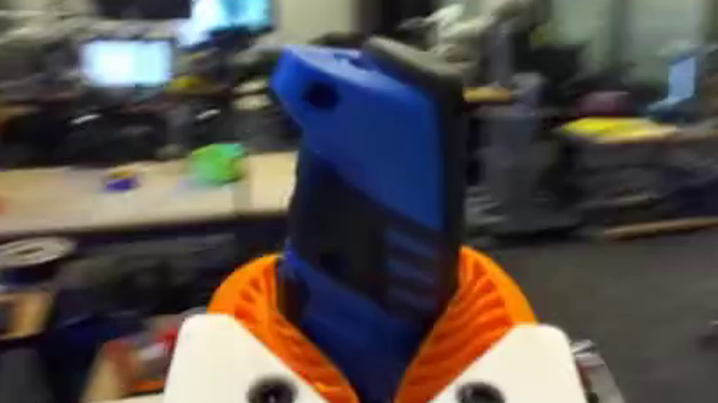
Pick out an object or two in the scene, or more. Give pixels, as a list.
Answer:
- blue screwdriver (366,169)

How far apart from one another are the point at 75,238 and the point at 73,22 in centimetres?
320.1

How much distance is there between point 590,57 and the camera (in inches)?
196.09

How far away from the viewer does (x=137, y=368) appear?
124.3 centimetres

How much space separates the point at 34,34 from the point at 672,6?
4.526 metres

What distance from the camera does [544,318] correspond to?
288.6 centimetres

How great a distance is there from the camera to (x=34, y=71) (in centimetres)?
448.5

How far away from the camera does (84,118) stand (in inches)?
147.24

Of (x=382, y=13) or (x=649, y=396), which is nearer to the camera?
(x=649, y=396)

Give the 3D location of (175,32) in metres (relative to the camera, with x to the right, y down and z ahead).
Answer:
(-1.411, -1.294, 4.996)

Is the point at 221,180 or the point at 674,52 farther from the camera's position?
the point at 674,52

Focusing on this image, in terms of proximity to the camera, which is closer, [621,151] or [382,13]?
[621,151]

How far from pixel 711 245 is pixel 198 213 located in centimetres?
299.0

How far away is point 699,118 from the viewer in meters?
4.352

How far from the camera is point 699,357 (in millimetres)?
2533

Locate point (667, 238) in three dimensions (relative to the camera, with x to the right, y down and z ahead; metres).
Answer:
(1.839, 0.224, 3.888)

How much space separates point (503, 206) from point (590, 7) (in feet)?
5.884

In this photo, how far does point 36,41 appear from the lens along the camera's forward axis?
14.873ft
